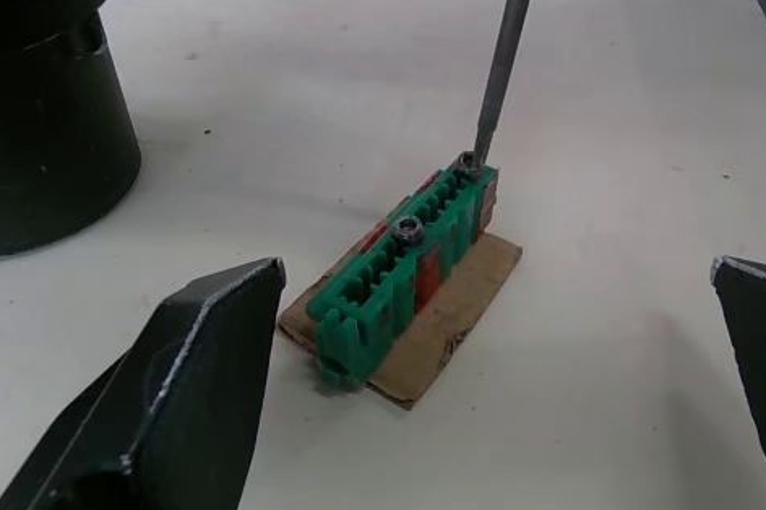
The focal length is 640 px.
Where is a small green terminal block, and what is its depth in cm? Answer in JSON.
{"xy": [374, 298], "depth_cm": 9.9}
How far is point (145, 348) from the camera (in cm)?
6.8
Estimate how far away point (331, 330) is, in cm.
9.5
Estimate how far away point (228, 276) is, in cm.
8.8
